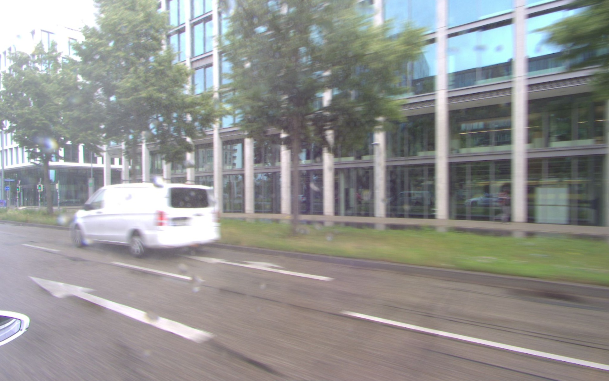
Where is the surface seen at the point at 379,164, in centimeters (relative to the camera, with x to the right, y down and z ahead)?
(478, -195, 2005)

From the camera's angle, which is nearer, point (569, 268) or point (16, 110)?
point (569, 268)

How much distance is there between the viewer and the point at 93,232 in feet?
29.2

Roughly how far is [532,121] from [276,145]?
2575 cm

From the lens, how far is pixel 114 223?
329 inches

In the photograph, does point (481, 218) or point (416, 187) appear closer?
point (481, 218)

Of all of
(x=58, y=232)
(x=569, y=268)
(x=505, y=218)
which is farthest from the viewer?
(x=505, y=218)

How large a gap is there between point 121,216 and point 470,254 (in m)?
9.00

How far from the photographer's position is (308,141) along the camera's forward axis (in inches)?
500

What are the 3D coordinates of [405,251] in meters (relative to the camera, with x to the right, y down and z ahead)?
(2.61, 1.38, 8.05)

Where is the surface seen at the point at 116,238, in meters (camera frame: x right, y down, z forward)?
(-5.02, 1.09, 8.30)

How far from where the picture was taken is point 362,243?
9.65 meters

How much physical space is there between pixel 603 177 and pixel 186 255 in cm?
2144

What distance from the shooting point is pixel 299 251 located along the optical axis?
27.3 feet

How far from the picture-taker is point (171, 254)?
8.22 metres

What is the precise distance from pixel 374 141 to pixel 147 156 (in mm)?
25798

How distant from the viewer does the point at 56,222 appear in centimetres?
1646

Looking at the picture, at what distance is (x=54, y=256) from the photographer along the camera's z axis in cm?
788

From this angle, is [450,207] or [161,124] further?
[450,207]

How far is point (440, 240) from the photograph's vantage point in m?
10.0

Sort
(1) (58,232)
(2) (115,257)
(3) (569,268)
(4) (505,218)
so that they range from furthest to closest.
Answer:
(4) (505,218)
(1) (58,232)
(2) (115,257)
(3) (569,268)

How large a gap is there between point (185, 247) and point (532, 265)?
7.58 m

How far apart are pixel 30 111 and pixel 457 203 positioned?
26.2 m
